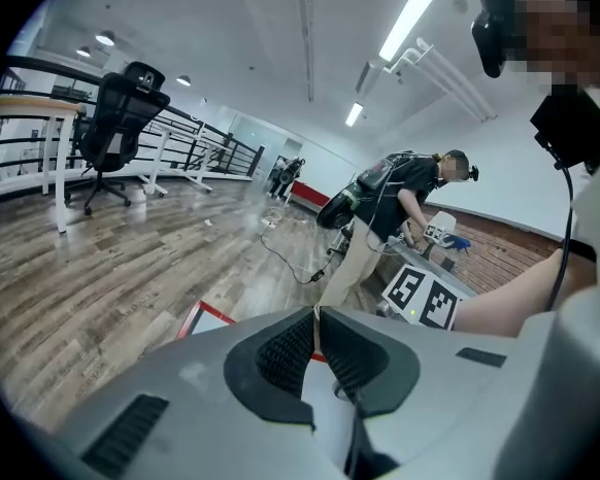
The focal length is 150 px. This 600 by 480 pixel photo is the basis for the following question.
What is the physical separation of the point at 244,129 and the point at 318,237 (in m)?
4.603

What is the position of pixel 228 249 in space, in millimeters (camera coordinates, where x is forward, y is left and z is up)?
(1343, 637, -90)

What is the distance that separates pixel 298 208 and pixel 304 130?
8.449 feet

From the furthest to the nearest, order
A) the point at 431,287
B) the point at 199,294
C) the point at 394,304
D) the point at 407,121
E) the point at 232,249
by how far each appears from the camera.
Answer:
the point at 407,121
the point at 232,249
the point at 199,294
the point at 394,304
the point at 431,287

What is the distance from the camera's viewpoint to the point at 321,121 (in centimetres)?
417.4

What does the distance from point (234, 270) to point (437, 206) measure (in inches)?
96.73

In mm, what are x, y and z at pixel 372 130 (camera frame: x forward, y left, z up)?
(3565, -2019, 3137)

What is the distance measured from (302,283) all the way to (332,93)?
4636mm

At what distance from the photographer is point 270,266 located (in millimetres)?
1446

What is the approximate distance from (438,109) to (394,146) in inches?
74.66

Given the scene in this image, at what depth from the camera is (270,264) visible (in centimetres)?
147.3

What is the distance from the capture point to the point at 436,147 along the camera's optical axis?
68.59 inches

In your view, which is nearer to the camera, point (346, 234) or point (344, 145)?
point (346, 234)

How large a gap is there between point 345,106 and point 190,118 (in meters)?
3.844

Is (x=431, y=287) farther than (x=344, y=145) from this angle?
No

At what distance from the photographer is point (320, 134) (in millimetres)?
4338

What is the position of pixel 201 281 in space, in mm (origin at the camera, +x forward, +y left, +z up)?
(911, 628, -268)

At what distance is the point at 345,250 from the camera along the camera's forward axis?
8.111 feet

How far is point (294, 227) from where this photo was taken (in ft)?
9.390

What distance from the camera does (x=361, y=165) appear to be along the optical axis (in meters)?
4.416

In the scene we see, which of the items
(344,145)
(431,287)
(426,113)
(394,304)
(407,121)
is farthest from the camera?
(344,145)

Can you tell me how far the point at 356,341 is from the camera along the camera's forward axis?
0.232ft

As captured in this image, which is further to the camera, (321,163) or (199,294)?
(321,163)
